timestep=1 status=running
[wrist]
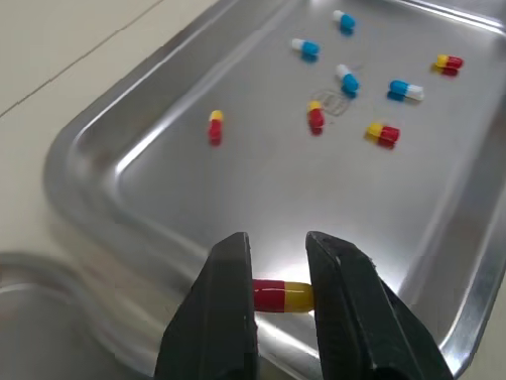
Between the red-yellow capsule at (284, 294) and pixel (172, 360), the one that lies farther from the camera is the red-yellow capsule at (284, 294).
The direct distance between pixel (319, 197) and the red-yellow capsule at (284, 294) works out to 116 millimeters.
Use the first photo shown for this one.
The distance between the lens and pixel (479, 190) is 194 millimeters.
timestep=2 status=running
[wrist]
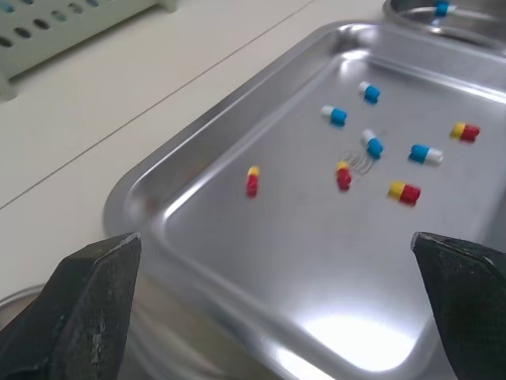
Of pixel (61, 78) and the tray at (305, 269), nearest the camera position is the tray at (305, 269).
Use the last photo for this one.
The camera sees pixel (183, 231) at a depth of 232 millimeters.
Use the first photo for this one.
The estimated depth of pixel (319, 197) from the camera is 206 millimeters.
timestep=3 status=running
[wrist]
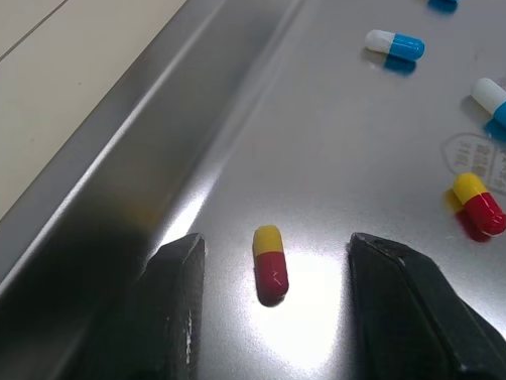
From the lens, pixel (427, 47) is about 146 millimeters away.
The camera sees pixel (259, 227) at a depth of 105 millimeters.
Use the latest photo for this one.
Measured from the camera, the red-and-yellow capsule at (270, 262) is 96 millimeters away.
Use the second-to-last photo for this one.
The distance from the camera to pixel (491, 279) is 72 millimeters.
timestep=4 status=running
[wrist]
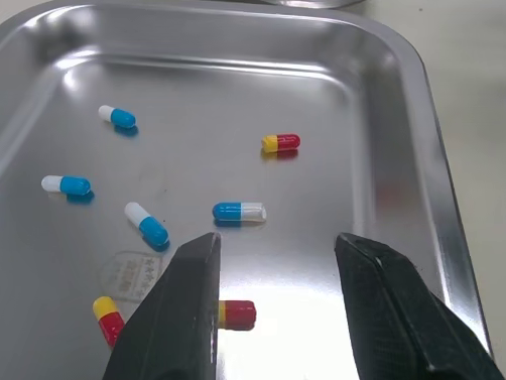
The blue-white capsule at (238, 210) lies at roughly 155 millimeters from the camera.
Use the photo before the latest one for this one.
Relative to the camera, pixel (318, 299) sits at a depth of 96 millimeters.
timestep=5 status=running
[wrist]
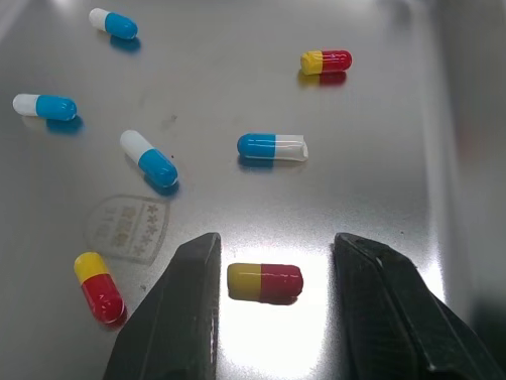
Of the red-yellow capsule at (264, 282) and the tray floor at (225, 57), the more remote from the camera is the tray floor.
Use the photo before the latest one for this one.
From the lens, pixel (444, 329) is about 62 millimeters away.
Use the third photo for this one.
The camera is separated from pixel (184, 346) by 68 millimeters.
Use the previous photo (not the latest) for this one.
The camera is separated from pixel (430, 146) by 153 millimeters.
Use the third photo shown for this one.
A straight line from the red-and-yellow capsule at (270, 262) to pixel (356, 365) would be 30 millimeters long.
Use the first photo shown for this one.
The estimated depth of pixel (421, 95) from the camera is 246 millimeters.
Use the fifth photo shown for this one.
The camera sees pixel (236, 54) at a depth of 145 millimeters.
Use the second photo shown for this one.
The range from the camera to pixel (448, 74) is 335 millimeters.
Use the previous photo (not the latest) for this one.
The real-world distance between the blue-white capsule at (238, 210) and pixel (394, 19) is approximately 176 millimeters.
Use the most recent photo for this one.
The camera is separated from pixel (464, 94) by 122 millimeters.
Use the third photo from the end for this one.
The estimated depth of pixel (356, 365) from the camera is 88 millimeters.
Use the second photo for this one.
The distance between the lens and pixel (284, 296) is 203 millimeters.
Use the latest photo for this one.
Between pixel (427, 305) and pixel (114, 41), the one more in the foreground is pixel (427, 305).
